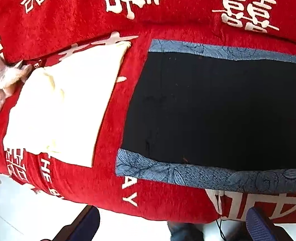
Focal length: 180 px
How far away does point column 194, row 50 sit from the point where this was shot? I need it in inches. It's roughly 17 inches from the lens.
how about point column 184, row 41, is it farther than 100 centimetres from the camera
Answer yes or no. No
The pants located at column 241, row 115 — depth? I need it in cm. Somewhere near 32 centimetres.
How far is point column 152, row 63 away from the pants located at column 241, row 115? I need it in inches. Close to 10 inches.
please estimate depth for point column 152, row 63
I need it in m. It's about 0.44 metres away.
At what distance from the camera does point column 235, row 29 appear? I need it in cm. 44 centimetres.
